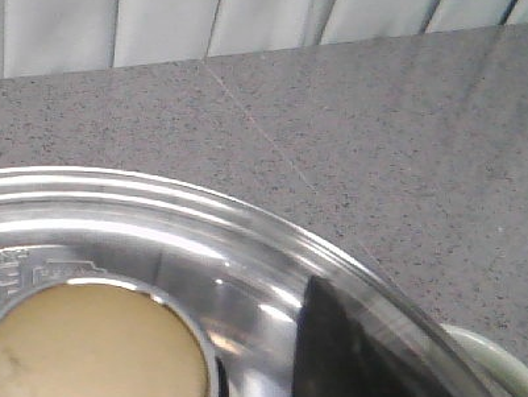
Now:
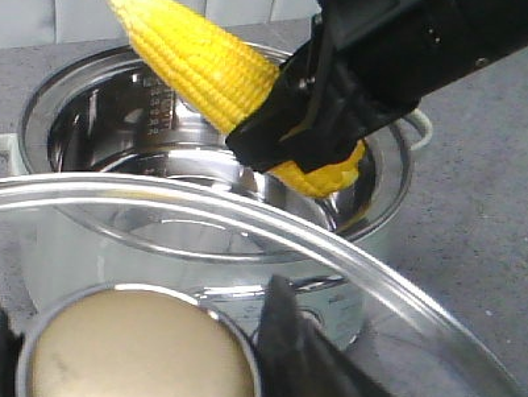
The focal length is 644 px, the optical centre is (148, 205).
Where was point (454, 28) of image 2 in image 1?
out of view
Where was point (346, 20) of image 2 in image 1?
out of view
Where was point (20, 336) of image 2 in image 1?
on the gripper
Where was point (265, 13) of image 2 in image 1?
[201, 46]
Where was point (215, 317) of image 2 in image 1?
moved
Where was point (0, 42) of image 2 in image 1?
out of view
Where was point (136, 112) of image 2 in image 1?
out of view
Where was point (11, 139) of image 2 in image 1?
out of view
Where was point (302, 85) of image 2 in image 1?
out of view
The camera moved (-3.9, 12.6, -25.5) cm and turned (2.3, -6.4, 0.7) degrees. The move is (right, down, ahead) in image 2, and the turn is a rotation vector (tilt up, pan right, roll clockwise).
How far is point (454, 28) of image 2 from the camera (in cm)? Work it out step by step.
In image 1: out of view, so can't triangulate
Depth by eye: about 26.8 cm
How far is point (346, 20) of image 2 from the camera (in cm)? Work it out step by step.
In image 1: out of view, so can't triangulate
Depth by eye: about 29.6 cm
